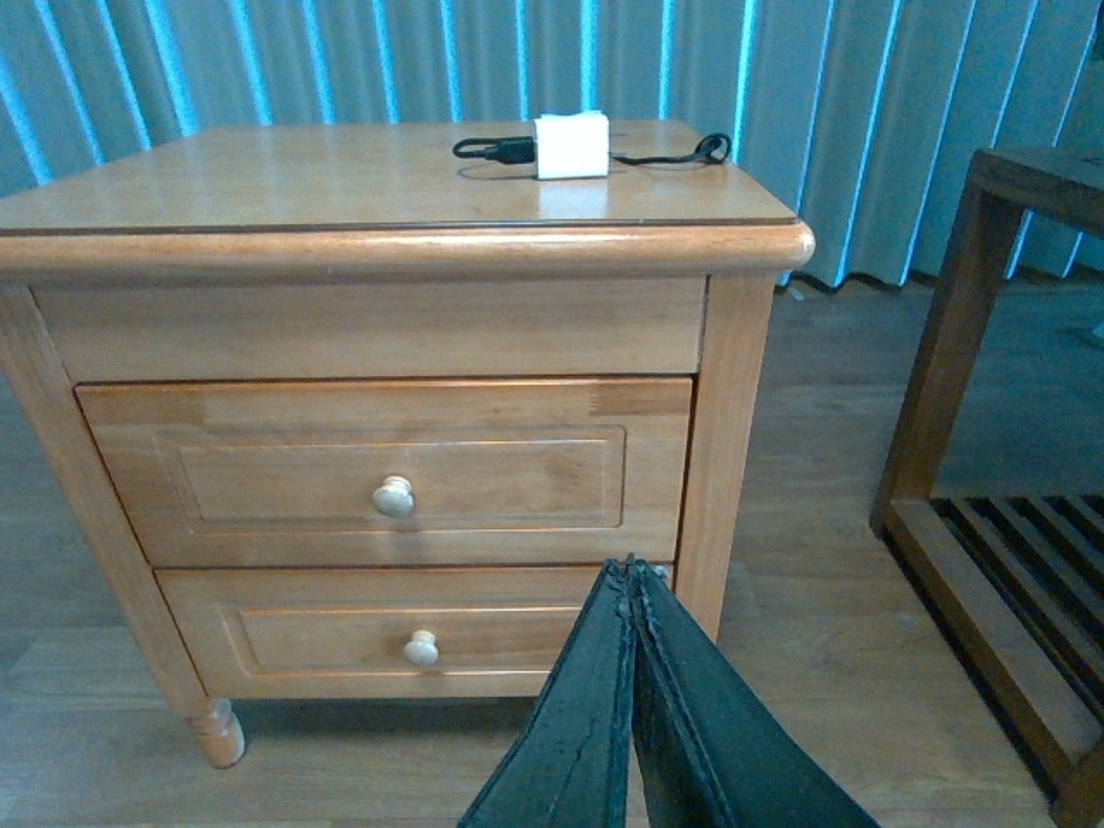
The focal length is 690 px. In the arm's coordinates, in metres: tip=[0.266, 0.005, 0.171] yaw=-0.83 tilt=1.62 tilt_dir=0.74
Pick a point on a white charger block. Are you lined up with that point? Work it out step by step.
White charger block: at (570, 145)
Going straight down, the gripper lands: below the picture
Error right in the picture ≈ 0.002 m
Error up in the picture ≈ 0.393 m
Picture right, in the arm's axes = (cos(yaw), sin(yaw)) = (cos(-0.83), sin(-0.83)) = (0.675, -0.738)
Picture up, in the arm's axes = (-sin(yaw), cos(yaw)) = (0.738, 0.675)
Move = error right · picture right + error up · picture up = 0.002 · (0.675, -0.738) + 0.393 · (0.738, 0.675) = (0.291, 0.264) m
Goal = tip + move = (0.266, 0.005) + (0.291, 0.264) = (0.557, 0.269) m
Distance to move = √(0.291² + 0.264²) = 0.393 m
Lined up (within 0.02 m)? 0.393 ≥ 0.02, so no
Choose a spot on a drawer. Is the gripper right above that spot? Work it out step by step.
Drawer: at (388, 475)
Going straight down, the gripper lands: below the picture
Error right in the picture ≈ -0.121 m
Error up in the picture ≈ 0.299 m
Picture right, in the arm's axes = (cos(yaw), sin(yaw)) = (cos(-0.83), sin(-0.83)) = (0.675, -0.738)
Picture up, in the arm's axes = (-sin(yaw), cos(yaw)) = (0.738, 0.675)
Move = error right · picture right + error up · picture up = -0.121 · (0.675, -0.738) + 0.299 · (0.738, 0.675) = (0.139, 0.291) m
Goal = tip + move = (0.266, 0.005) + (0.139, 0.291) = (0.405, 0.296) m
Distance to move = √(0.139² + 0.291²) = 0.322 m
Lined up (within 0.02 m)? 0.322 ≥ 0.02, so no
